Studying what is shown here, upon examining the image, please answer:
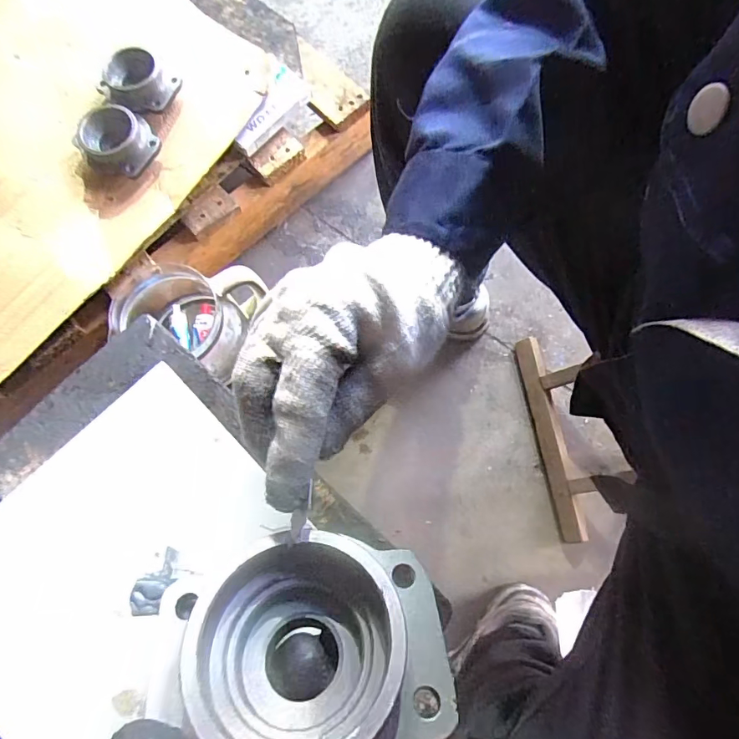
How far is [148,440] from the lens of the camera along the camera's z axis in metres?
0.46

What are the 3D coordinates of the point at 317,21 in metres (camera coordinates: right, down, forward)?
(-0.115, -0.764, 1.023)

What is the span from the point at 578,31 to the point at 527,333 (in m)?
0.58

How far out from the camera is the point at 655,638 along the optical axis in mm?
279

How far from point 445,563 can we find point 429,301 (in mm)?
568

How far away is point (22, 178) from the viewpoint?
0.73 meters

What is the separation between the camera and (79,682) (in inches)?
15.78

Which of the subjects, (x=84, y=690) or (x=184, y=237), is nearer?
(x=84, y=690)

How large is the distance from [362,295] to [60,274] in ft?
2.17

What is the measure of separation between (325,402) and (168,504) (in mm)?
321

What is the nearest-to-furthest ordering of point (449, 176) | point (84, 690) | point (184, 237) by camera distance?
1. point (449, 176)
2. point (84, 690)
3. point (184, 237)

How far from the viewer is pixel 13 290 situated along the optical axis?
0.68m

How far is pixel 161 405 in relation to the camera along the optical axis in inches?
18.20

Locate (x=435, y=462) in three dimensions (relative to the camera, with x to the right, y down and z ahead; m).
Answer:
(0.102, 0.143, 0.713)

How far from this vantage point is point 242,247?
2.696 feet

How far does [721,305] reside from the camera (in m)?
0.17

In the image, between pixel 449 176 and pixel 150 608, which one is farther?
pixel 150 608

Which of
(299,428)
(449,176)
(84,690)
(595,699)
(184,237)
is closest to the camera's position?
(299,428)

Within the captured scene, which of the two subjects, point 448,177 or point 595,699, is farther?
point 595,699

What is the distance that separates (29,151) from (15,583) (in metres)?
0.67

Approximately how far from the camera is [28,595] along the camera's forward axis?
1.378ft

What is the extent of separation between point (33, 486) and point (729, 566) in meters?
0.56

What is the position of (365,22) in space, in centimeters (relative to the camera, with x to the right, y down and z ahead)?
(-0.8, -75.0, 100.6)
